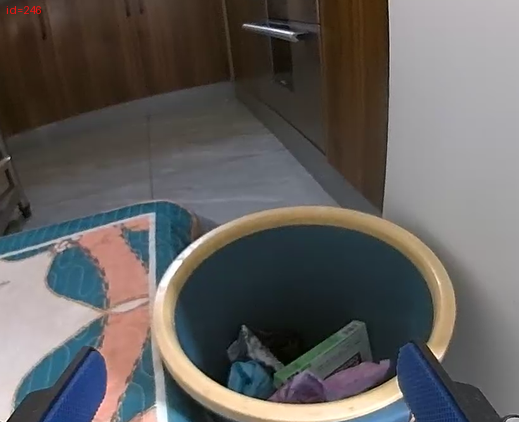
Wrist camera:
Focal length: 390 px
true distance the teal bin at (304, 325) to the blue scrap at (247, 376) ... 4 in.
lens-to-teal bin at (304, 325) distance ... 18 in.
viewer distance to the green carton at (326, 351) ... 16 in.
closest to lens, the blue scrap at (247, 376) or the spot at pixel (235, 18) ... The blue scrap at (247, 376).
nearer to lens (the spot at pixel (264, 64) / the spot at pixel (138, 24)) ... The spot at pixel (264, 64).
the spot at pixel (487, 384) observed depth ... 12 in.
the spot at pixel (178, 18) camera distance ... 63 in.
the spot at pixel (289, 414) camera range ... 9 in.
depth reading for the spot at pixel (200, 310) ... 15 in.
